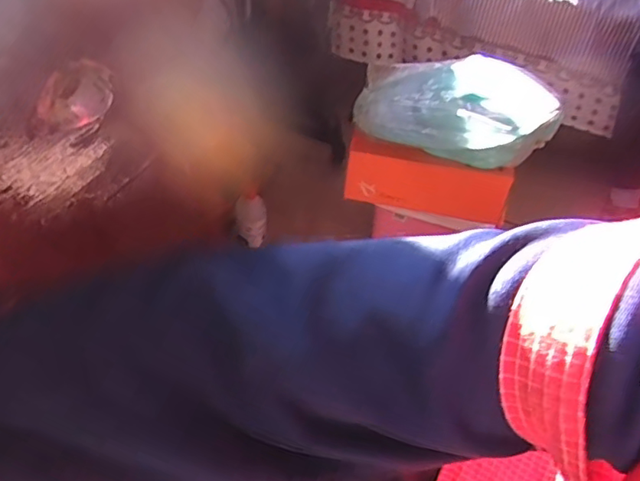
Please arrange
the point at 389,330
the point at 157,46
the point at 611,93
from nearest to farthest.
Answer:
1. the point at 389,330
2. the point at 157,46
3. the point at 611,93

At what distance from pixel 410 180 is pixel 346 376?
34.05 inches

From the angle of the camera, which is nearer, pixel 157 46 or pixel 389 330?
pixel 389 330

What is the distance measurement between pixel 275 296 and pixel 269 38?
4.396 feet

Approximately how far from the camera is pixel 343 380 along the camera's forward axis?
0.735 ft

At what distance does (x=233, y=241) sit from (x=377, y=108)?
390mm

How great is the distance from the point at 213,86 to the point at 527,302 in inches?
52.35

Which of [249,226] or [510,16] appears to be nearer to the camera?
[249,226]

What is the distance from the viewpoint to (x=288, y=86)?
1.56m

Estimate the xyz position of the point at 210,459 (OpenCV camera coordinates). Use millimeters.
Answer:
(-46, 93, 241)

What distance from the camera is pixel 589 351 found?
186mm

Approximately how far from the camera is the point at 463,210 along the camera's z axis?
1091 millimetres

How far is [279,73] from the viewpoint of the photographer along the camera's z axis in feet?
5.02

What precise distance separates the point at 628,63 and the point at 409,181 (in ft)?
2.24

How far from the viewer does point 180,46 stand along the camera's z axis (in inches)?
51.32

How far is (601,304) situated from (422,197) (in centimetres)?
90.3

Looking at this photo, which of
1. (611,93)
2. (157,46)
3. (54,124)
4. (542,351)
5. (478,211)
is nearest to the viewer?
(542,351)

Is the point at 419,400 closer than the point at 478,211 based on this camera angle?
Yes

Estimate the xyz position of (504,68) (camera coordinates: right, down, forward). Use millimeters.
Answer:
(375, -349, 1150)

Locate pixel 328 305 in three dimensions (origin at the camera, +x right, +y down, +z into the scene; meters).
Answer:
(0.003, 0.027, 0.230)

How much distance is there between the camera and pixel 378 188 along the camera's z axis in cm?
108.6

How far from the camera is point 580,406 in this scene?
193 mm

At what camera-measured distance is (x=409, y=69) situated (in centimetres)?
110.8
